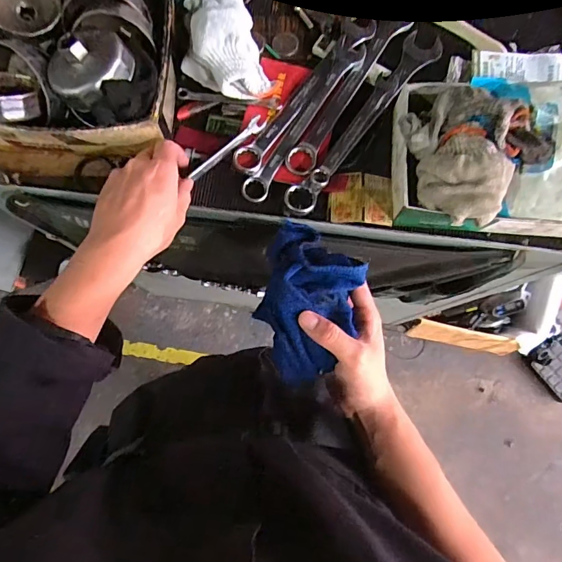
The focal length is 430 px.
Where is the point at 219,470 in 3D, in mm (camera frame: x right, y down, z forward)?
(-44, 136, 310)

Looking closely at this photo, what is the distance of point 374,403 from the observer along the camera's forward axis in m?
0.385

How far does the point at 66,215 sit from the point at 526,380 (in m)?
1.425

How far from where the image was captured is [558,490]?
1.365 metres

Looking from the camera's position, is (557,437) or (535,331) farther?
(557,437)

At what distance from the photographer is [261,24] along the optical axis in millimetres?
525

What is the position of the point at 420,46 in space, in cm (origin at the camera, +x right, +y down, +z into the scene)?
(16.5, -27.8, 51.2)

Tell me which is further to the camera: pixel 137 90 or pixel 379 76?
pixel 379 76

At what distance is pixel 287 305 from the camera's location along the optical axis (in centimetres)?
38.4

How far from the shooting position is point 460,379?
139.3cm

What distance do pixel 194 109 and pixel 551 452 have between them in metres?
1.523

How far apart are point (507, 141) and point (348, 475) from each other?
0.339 m

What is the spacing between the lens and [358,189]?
468 mm

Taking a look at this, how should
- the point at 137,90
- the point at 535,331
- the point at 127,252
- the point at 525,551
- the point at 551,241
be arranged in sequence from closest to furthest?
1. the point at 127,252
2. the point at 137,90
3. the point at 551,241
4. the point at 535,331
5. the point at 525,551

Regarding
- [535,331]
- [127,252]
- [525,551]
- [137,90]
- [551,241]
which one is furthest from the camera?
[525,551]

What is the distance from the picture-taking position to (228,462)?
31.7 centimetres

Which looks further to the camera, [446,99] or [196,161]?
[196,161]

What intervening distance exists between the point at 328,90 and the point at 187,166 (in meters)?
0.180

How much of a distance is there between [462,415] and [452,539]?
1155 millimetres

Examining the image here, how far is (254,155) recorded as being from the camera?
47.2cm

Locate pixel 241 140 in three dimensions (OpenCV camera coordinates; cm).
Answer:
(-4.3, -15.1, 46.5)

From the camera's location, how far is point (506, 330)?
1265mm

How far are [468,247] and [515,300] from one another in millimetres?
822
